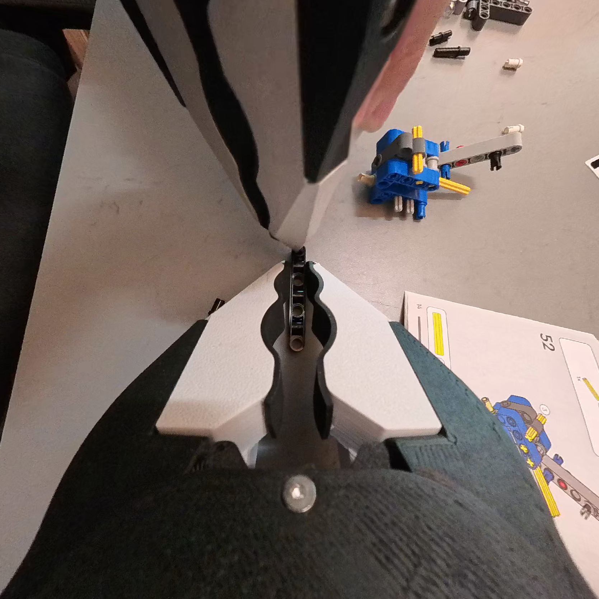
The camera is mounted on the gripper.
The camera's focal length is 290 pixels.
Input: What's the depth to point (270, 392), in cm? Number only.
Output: 7
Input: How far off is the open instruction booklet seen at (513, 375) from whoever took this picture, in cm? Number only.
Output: 14
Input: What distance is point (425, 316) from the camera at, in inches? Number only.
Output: 6
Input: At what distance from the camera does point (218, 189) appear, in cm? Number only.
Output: 16
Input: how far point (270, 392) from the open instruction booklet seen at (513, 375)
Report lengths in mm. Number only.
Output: 129
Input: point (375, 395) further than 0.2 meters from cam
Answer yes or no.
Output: no
